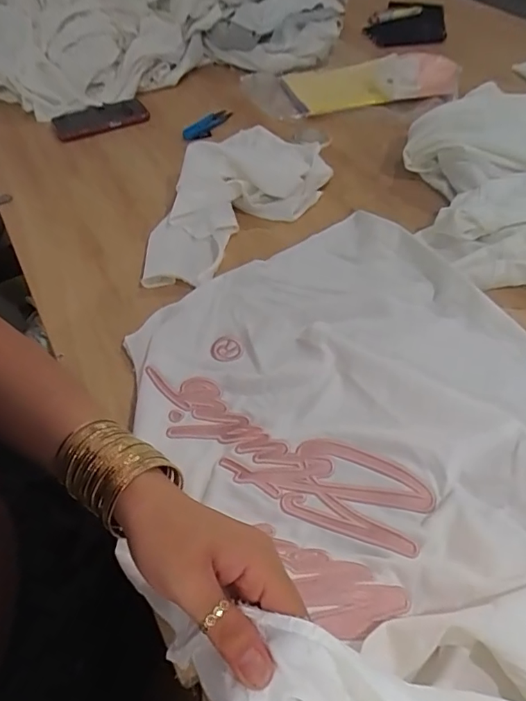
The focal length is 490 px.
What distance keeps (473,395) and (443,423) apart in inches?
1.82

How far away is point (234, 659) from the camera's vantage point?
0.226 m

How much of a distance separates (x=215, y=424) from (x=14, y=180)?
0.579m

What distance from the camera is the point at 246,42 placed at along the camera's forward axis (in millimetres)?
1020

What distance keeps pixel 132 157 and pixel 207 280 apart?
357 millimetres

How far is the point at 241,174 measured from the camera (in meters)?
0.696

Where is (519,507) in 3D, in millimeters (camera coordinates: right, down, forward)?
(216, 132, 416)

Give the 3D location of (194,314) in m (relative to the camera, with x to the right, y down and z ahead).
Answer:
(-0.080, -0.042, 0.577)

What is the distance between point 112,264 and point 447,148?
0.485 meters

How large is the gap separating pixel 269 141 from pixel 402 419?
19.85 inches

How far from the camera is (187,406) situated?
1.627ft

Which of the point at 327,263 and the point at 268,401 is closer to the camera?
the point at 268,401

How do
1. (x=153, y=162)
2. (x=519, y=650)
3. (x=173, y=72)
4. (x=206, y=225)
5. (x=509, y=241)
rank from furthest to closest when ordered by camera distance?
(x=173, y=72) > (x=153, y=162) > (x=206, y=225) > (x=509, y=241) > (x=519, y=650)

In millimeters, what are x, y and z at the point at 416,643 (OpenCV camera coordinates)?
(104, 197, 333)

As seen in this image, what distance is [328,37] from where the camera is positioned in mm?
1054

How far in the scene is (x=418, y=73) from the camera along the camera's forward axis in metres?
0.872

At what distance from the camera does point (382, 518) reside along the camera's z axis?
1.392 feet

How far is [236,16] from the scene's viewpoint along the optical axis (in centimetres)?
102.2

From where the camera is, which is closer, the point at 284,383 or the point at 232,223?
the point at 284,383

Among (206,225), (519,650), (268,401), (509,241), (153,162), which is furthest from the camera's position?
(153,162)

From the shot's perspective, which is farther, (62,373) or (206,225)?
(206,225)

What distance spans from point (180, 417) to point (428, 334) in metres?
0.285

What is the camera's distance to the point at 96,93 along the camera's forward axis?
3.111 feet
